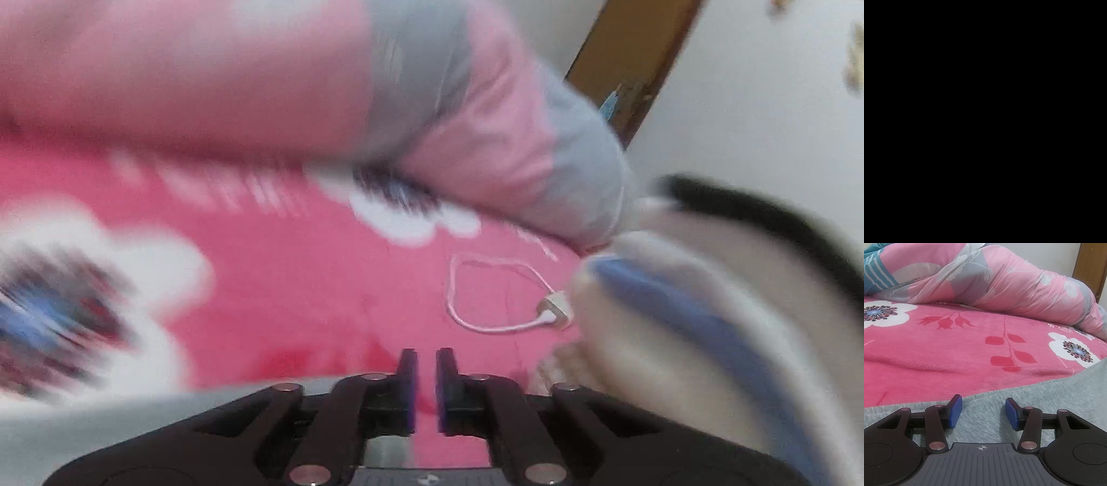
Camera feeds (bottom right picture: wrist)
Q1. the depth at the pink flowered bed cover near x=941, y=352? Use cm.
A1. 24.8

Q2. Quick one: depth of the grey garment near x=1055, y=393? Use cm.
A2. 20.2

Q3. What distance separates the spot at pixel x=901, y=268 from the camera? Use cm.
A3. 37.3

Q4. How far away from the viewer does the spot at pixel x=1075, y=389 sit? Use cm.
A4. 22.6

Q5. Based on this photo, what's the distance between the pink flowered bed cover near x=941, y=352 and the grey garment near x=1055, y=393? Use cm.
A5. 18.7

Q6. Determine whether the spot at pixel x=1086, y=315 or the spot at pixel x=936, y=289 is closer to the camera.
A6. spot at pixel x=936, y=289

